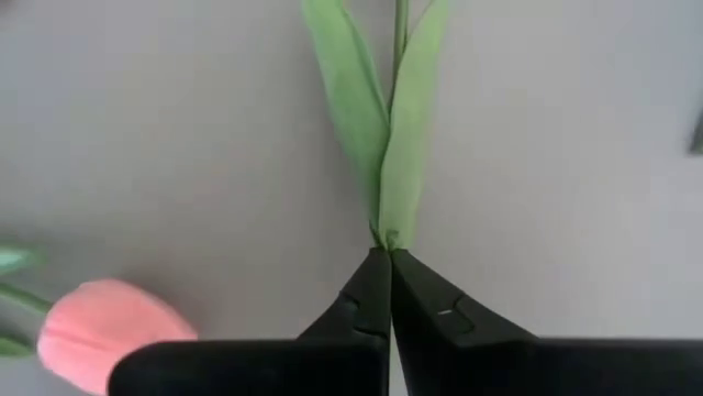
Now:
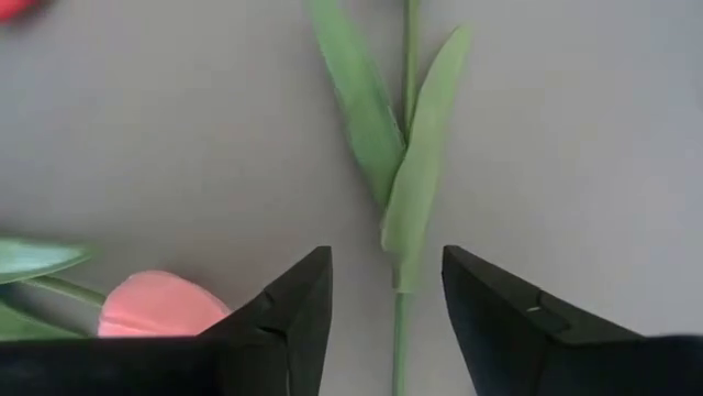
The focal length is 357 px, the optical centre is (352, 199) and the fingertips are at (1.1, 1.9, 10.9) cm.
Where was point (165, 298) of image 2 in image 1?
[116, 311]
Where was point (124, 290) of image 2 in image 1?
[72, 300]
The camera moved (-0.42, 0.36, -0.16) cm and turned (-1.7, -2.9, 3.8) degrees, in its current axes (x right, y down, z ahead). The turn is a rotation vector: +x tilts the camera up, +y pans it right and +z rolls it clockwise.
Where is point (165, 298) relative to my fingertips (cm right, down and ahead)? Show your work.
Match in image 1: (116, 311)
Lens distortion: small
Corrected for the turn = (116, 311) rotated by (1.7, 2.9, -3.8) degrees = (150, 310)
Parallax in x = 150 - 165 = -15 px
Pixels from centre = 150 - 352 = -202 px
Depth = (focal length * move right - pixels from centre * move ahead) / parallax = (357 * (-0.42) - (-202) * (-0.16)) / (-15) = (-149.94 - 32.32) / (-15) = -182.26 / (-15) = 12.2 cm
Right of the camera = (x - centre x) * depth / focal length = (165 - 352) * 12.2 / 357 = -6.4 cm
Down from the camera = (y - centre y) * depth / focal length = (298 - 199) * 12.2 / 357 = 3.4 cm
From the fingertips = (right, down, depth) - fingertips = (-6.4, 3.4, 12.2) - (1.1, 1.9, 10.9) = (-7.5, 1.5, 1.3) cm
If I closed now, would that point be between the fingertips? no
